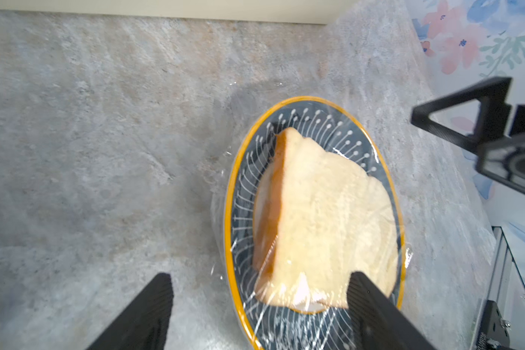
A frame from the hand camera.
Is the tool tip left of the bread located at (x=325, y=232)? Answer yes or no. Yes.
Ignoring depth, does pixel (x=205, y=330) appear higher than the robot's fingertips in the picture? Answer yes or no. No.
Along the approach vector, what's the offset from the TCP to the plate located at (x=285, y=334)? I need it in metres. 0.030 metres.
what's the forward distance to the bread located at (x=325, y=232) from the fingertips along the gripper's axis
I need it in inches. 2.8 inches.
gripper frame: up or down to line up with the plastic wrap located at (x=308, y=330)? Down.
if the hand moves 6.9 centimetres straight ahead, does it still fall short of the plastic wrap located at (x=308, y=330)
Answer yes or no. No.
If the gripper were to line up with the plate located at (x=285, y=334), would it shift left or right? Right.
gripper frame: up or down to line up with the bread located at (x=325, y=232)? Down.
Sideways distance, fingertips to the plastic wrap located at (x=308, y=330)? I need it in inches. Right by 1.3 inches.
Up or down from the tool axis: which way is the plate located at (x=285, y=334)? Down.
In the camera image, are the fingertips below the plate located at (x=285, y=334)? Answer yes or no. No.
